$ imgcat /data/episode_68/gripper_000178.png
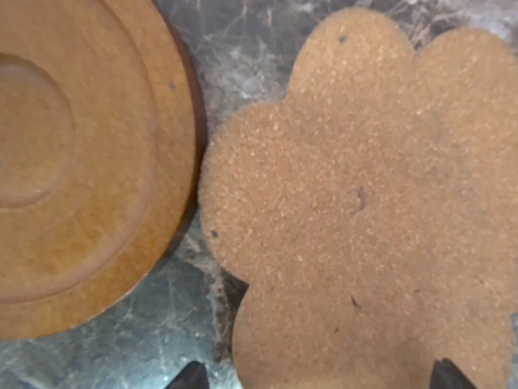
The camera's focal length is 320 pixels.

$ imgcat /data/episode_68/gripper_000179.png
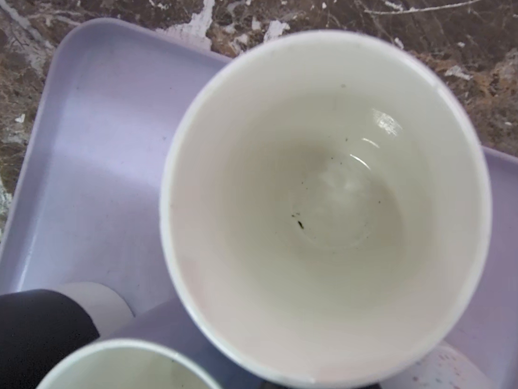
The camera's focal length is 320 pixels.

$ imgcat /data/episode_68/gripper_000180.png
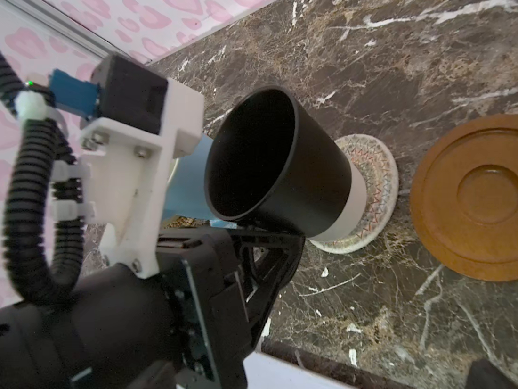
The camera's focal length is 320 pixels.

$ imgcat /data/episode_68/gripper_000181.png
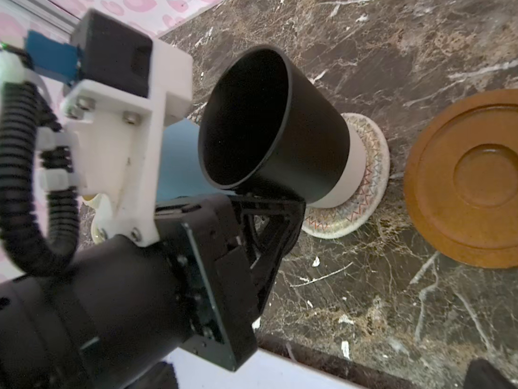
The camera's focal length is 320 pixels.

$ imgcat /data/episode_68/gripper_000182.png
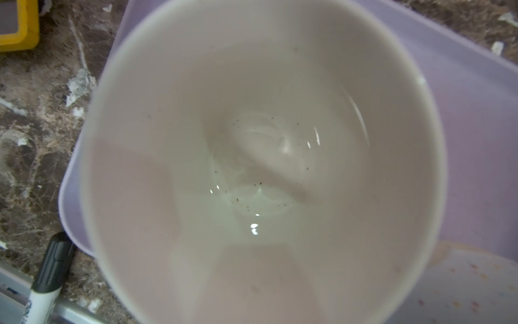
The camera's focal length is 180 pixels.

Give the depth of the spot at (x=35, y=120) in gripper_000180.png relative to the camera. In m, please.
0.137
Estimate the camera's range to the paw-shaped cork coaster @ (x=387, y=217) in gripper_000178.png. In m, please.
0.088
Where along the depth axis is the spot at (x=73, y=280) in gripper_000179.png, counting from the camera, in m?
0.224
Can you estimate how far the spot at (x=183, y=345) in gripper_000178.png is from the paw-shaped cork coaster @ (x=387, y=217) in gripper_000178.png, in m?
0.077
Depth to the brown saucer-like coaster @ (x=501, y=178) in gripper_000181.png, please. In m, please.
0.174
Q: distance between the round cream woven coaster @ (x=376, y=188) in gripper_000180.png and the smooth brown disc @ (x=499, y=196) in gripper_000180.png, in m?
0.092
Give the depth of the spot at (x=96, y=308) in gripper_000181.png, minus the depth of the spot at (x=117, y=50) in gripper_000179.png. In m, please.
-0.085
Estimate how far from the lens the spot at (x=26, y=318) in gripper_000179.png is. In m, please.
0.161
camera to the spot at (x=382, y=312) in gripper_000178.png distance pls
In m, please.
0.090
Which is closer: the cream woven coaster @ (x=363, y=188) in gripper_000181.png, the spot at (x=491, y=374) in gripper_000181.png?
spot at (x=491, y=374) in gripper_000181.png
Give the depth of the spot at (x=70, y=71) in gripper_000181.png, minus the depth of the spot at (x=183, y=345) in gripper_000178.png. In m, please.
0.039
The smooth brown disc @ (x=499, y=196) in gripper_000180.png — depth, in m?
0.188
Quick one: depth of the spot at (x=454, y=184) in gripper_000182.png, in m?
0.124
